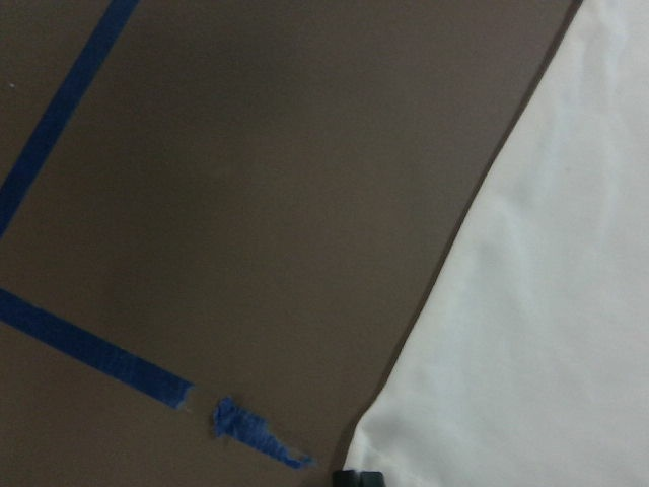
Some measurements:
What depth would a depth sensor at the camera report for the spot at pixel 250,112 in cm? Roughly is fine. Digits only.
18
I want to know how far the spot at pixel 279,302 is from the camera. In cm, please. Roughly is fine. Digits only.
17
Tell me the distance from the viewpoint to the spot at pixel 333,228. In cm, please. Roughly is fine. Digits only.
17
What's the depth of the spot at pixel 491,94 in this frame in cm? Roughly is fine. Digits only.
18
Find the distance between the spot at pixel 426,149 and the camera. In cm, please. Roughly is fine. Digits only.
18
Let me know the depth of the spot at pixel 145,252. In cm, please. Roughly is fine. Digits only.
17
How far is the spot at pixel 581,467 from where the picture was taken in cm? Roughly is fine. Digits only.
16
